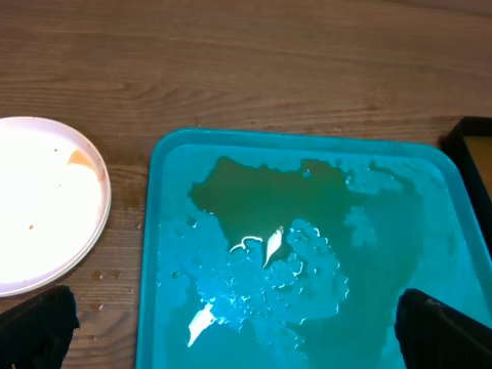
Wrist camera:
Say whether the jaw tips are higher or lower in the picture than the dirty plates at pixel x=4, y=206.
lower
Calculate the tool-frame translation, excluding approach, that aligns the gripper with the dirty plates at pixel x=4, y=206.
237mm left / 96mm down
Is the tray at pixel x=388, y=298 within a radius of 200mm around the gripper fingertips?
no
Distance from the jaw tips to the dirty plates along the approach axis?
223mm
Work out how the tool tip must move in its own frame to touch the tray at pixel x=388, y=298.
173mm right / 207mm down / 209mm forward
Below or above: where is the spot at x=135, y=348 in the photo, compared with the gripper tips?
below
